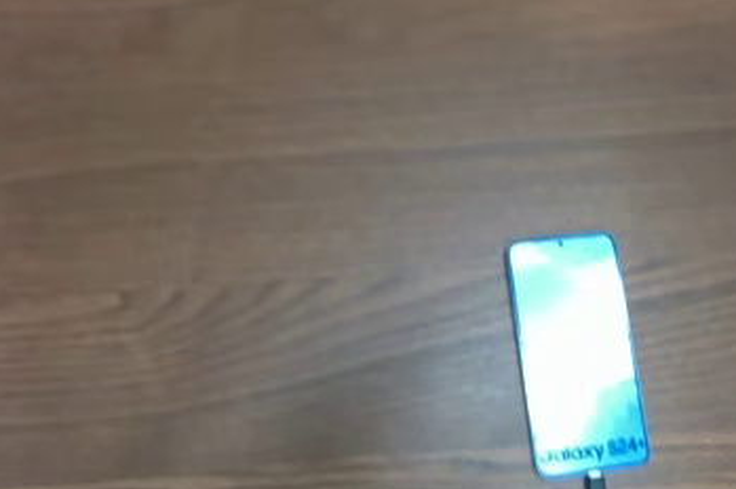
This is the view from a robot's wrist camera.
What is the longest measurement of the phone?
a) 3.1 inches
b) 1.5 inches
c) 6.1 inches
c
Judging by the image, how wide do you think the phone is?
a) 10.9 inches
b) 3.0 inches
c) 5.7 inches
b
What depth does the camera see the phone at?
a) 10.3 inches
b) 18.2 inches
b
